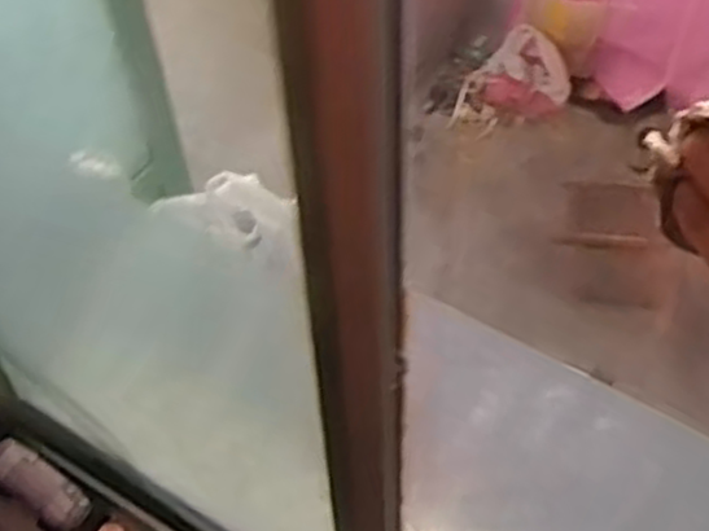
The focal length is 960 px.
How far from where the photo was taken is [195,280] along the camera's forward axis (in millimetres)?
1692

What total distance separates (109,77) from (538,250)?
1137 mm

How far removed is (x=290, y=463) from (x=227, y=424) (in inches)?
3.22

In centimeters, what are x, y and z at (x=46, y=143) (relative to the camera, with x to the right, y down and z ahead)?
(-51.4, -20.5, 162.1)

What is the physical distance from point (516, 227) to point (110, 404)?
1544 mm

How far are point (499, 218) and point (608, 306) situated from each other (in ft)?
1.186

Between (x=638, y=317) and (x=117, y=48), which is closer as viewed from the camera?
(x=117, y=48)

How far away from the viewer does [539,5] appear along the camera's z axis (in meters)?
2.472

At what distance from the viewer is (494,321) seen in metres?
2.395

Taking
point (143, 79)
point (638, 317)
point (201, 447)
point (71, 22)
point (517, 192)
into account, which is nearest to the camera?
point (201, 447)

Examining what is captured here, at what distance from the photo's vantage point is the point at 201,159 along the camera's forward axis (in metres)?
2.416

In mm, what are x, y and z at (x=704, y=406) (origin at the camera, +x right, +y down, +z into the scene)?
(699, 281, 1888)

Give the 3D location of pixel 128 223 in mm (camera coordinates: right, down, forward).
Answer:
(-392, -74, 1690)

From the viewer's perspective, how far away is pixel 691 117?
379 millimetres

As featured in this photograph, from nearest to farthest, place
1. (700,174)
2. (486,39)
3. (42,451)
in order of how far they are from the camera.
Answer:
1. (700,174)
2. (42,451)
3. (486,39)

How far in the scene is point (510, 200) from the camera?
237.9 centimetres

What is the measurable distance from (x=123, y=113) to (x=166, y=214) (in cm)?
20.8

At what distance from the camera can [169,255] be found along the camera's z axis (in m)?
1.727

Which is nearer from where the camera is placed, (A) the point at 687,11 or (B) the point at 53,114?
(B) the point at 53,114

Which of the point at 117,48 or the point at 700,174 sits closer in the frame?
the point at 700,174

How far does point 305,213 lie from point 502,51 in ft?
7.085

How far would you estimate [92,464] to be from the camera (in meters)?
1.214

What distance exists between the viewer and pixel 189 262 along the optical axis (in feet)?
5.702
